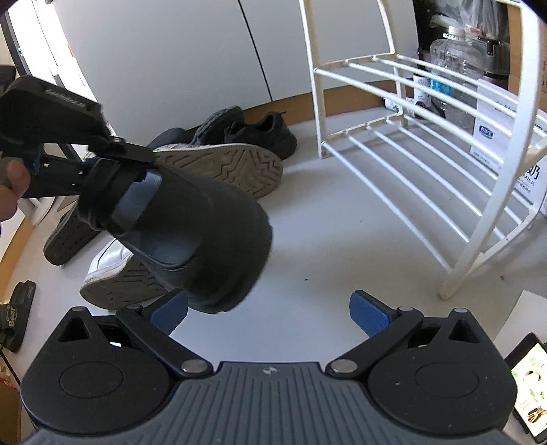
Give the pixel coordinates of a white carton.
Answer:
[496,116]

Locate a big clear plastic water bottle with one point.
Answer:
(456,58)

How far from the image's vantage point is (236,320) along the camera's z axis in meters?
0.359

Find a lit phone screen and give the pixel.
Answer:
(528,387)

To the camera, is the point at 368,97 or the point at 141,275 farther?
the point at 368,97

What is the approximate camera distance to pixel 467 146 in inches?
17.98

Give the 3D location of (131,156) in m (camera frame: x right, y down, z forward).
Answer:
(-0.098, -0.052, 0.152)

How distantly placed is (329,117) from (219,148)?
1.374 ft

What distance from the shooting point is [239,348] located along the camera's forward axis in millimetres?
326

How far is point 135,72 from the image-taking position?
1.691ft

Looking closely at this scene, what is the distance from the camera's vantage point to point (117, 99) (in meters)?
0.563

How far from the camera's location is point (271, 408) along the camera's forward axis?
4.3 centimetres

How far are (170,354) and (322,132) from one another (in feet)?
1.757

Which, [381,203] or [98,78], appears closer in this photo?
[381,203]

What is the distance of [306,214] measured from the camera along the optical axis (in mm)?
460

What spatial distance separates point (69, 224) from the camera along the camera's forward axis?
0.560m

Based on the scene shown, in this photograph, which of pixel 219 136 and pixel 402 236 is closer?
pixel 402 236

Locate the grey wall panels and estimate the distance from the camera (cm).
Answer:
[178, 55], 50.8 cm

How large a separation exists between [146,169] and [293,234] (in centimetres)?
30.5

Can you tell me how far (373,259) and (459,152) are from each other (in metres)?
0.325

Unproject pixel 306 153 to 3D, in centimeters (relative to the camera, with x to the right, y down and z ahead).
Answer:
(8.5, -18.9, 59.1)
